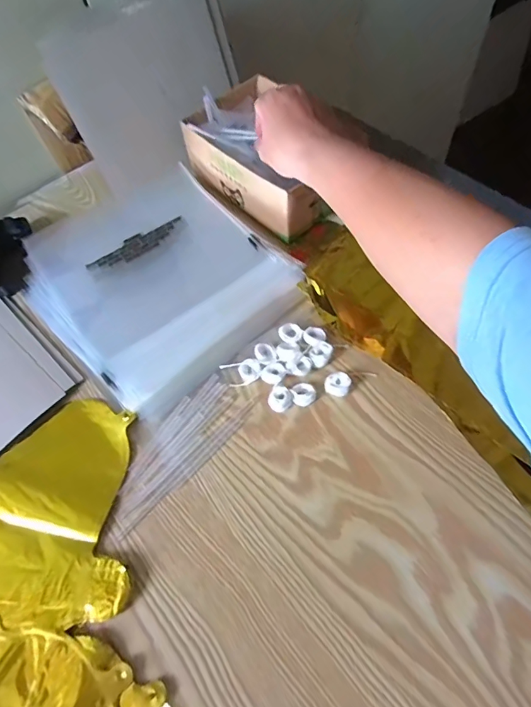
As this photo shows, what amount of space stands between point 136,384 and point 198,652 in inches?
8.49

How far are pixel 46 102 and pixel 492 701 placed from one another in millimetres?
675

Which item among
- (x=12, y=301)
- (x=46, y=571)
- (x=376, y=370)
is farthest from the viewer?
(x=12, y=301)

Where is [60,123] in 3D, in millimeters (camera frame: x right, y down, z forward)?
(-235, -263, 498)

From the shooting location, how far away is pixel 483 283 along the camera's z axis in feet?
0.785

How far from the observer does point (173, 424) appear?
38.5 centimetres

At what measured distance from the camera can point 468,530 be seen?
1.079 ft

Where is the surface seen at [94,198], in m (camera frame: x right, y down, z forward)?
(-0.219, -0.198, 0.558)

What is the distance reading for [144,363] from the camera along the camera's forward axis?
40.8 centimetres

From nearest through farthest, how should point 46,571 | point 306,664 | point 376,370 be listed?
point 306,664
point 46,571
point 376,370

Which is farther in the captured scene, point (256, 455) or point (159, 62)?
point (159, 62)

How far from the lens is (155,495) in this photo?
36.1 centimetres

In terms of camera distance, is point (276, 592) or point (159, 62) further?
point (159, 62)

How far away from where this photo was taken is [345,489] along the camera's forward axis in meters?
0.348

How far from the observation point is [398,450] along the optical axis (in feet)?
1.192

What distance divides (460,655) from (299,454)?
17.2 cm

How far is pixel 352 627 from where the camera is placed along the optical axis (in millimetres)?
304

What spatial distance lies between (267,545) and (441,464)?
155 mm

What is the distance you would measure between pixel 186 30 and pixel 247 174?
0.203 m

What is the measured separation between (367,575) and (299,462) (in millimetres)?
96

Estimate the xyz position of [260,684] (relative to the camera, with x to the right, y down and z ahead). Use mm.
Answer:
(-3, 223, 293)

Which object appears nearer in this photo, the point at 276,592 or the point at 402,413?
the point at 276,592

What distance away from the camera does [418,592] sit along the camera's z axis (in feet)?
1.023
